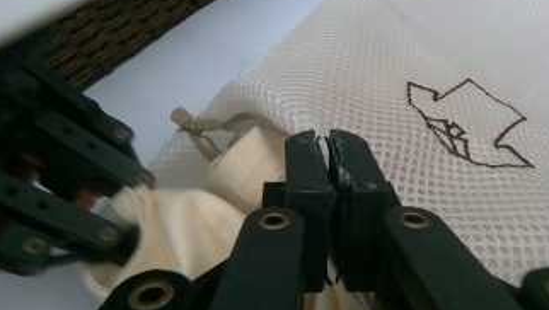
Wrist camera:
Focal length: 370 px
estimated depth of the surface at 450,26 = 292 millimetres.
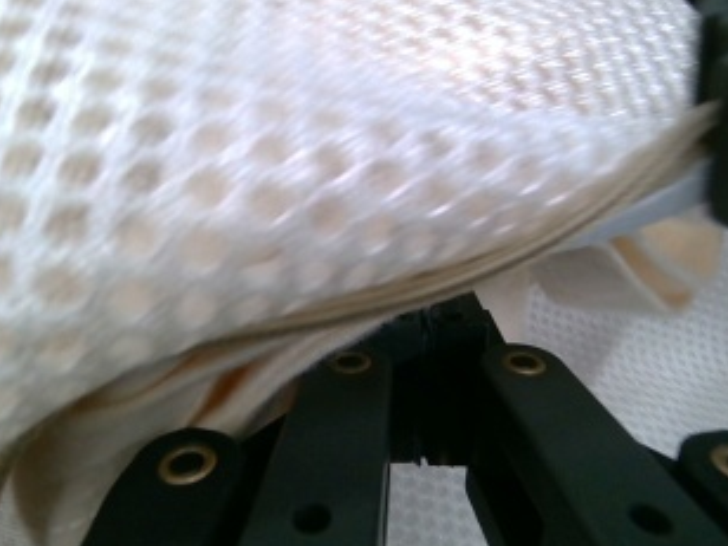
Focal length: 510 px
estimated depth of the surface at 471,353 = 82 millimetres.
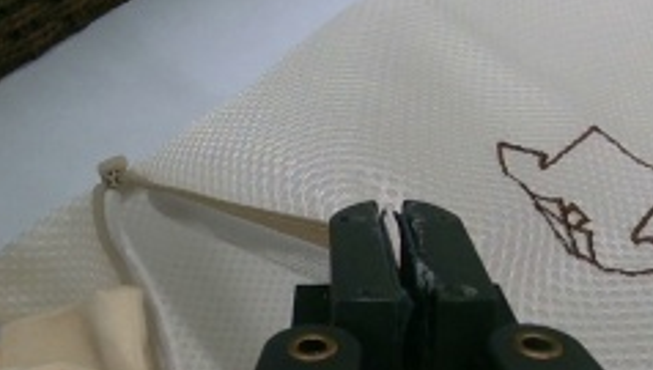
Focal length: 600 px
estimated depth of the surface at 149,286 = 216 millimetres.
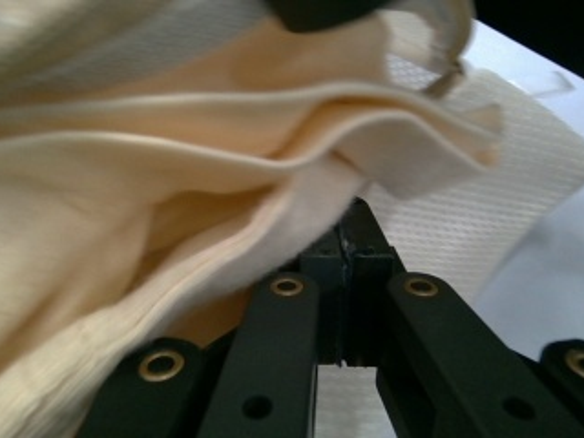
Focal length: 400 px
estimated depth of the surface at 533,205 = 152 millimetres.
